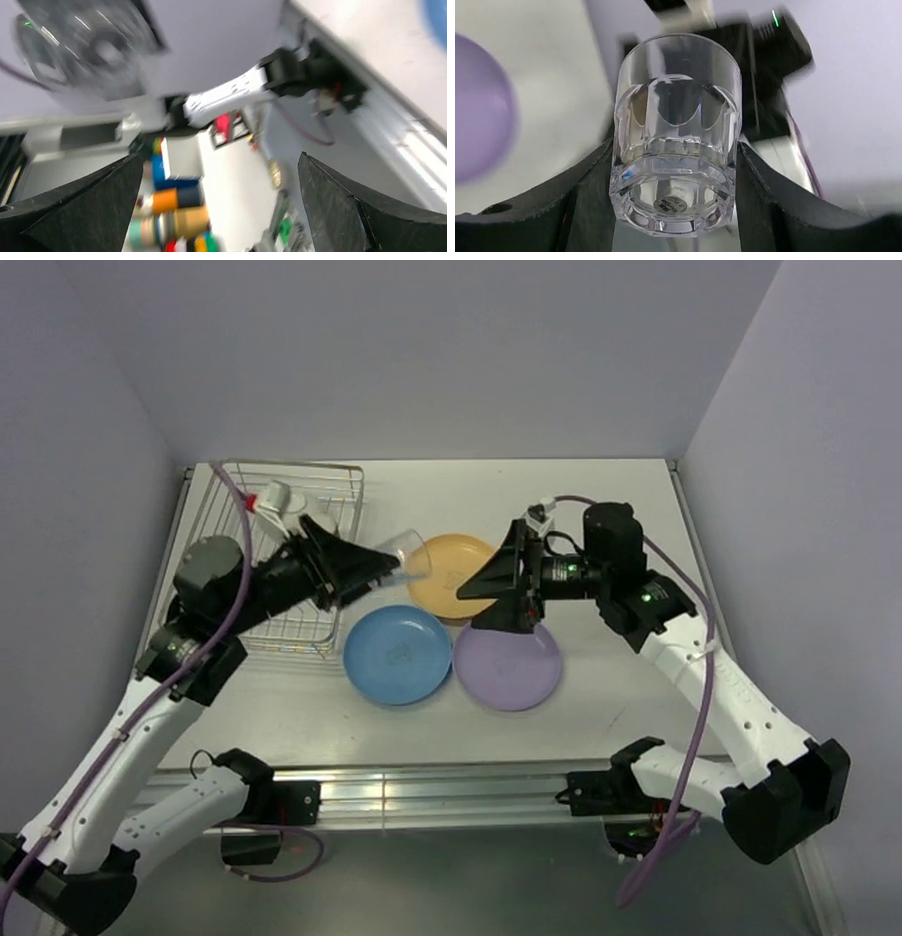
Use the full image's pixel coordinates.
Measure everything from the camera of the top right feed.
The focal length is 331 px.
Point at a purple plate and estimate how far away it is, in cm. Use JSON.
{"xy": [457, 105], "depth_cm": 44.0}
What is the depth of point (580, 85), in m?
0.719
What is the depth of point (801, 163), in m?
0.451
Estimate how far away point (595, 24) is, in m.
0.841
